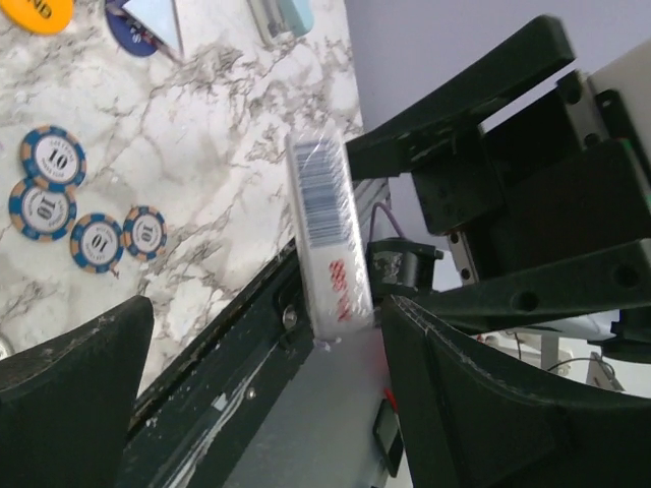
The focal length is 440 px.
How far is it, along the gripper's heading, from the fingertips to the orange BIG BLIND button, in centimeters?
18.1 centimetres

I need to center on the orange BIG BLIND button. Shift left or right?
left

